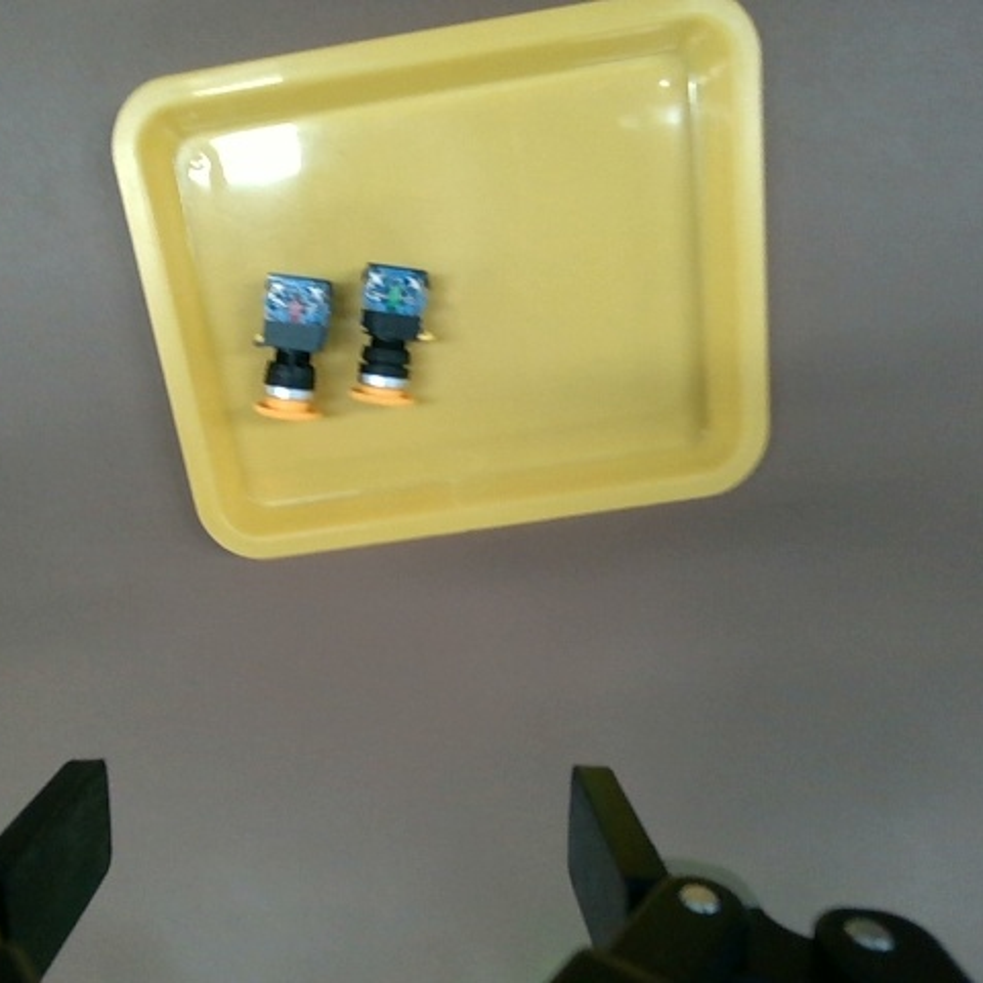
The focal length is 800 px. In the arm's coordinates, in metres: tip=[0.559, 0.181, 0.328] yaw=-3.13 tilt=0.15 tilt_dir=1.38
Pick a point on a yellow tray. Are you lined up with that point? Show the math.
Yellow tray: pixel (562, 162)
Spot straight below the gripper: (393, 449)
Offset right in the picture ~ 0.096 m
Offset up in the picture ~ 0.161 m
Picture right, in the arm's axes = (cos(yaw), sin(yaw)) = (cos(-3.13), sin(-3.13)) = (-1.000, -0.012)
Picture up, in the arm's axes = (-sin(yaw), cos(yaw)) = (0.012, -1.000)
Move = offset right * picture right + offset up * picture up = 0.096 * (-1.000, -0.012) + 0.161 * (0.012, -1.000) = (-0.094, -0.162) m
Target = tip + move = (0.559, 0.181) + (-0.094, -0.162) = (0.465, 0.019) m
Length of the move = sqrt((-0.094)**2 + (-0.162)**2) = 0.187 m
Lined up (within 0.02 m)? 0.187 >= 0.02, so no
